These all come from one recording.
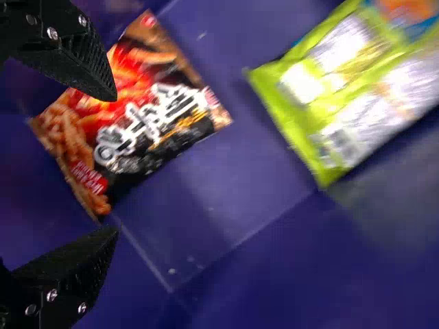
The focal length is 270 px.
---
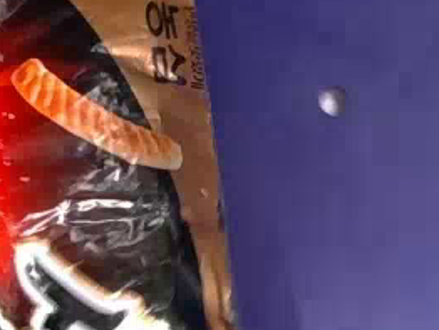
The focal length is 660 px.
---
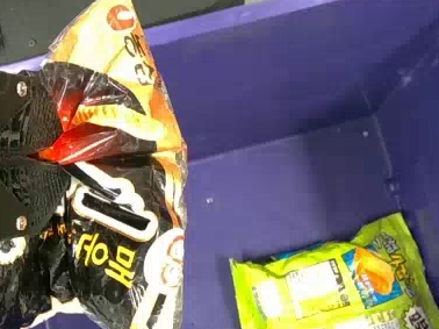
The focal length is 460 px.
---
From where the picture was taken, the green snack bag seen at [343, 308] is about 34.6 centimetres away.
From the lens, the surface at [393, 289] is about 34.9 centimetres away.
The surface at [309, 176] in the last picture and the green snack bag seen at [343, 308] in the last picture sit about 11.0 centimetres from each other.
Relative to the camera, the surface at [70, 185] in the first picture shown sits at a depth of 34.5 centimetres.
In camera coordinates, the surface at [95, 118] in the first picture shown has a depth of 33.2 centimetres.
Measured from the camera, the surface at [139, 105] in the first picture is 32.6 centimetres away.
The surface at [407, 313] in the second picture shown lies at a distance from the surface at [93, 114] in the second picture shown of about 10.2 centimetres.
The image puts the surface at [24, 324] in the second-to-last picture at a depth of 17.7 centimetres.
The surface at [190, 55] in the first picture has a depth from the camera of 34.9 centimetres.
